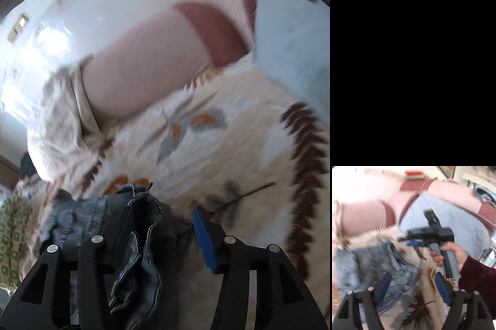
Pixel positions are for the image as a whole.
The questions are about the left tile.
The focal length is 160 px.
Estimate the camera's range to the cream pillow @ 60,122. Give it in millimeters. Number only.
364
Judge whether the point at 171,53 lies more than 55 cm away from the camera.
No.
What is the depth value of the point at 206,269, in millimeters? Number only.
120
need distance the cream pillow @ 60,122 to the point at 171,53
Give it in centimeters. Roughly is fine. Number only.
35
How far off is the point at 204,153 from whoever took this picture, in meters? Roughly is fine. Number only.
0.20
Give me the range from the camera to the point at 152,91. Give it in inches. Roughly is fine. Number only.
14
